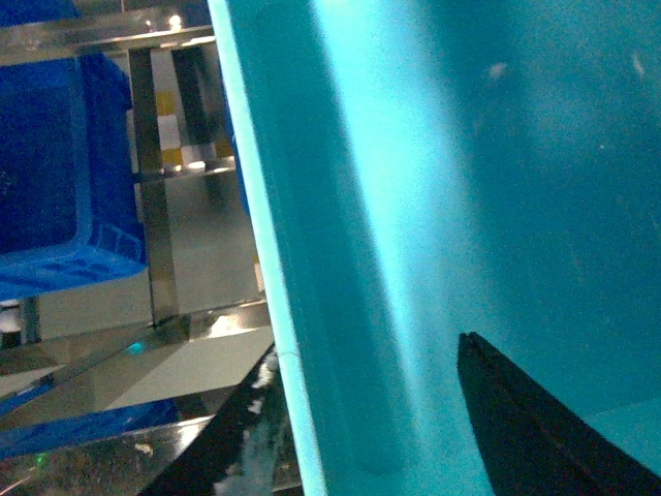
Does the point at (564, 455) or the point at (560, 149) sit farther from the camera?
That's the point at (560, 149).
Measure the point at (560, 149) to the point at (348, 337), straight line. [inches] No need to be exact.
5 inches
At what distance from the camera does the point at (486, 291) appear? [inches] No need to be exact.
Looks like 7 inches.
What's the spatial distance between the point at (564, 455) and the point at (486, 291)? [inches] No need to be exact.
That's roughly 5 inches.
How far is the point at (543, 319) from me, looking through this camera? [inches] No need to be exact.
7 inches, roughly.
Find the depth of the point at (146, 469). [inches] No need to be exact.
Its depth is about 7 inches.
